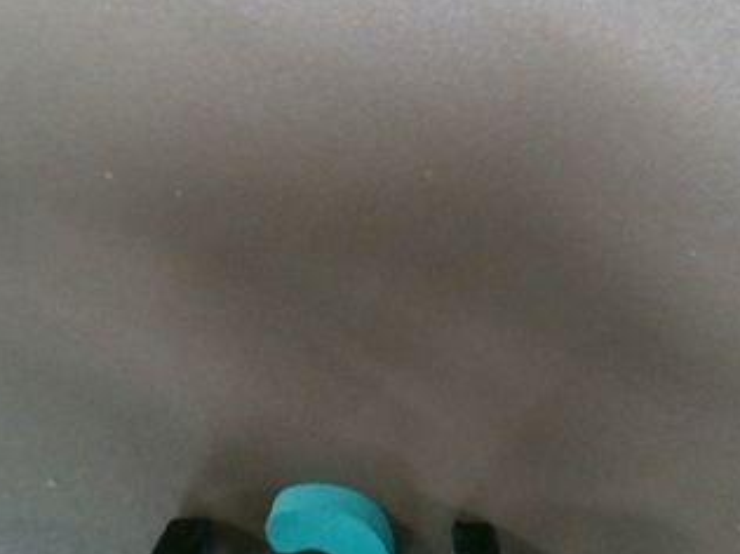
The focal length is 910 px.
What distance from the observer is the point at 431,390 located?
148mm

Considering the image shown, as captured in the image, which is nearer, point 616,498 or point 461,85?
point 461,85

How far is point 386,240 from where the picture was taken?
0.141 m

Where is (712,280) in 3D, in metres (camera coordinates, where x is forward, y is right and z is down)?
(0.140, 0.053, 0.000)

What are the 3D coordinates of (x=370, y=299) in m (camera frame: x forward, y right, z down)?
(0.144, 0.000, 0.003)

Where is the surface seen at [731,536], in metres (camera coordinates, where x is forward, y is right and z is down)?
(0.154, 0.061, 0.044)

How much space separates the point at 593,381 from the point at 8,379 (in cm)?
9.6

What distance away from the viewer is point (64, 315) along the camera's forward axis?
0.147 metres

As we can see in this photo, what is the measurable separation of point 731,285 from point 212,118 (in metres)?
0.084

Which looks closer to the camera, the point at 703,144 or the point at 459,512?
the point at 703,144

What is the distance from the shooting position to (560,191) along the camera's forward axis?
0.449 ft

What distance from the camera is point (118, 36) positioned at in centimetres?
13.3

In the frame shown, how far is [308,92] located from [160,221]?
0.101 feet

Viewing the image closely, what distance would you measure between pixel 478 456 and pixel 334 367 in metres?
0.028

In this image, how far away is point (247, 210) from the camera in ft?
0.460

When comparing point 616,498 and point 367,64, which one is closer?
point 367,64

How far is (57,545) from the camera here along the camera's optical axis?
0.161 meters

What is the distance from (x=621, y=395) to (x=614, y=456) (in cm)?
1.1

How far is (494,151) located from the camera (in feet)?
0.444

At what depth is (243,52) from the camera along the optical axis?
0.435 feet

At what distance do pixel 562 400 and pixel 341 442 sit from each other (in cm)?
3.7
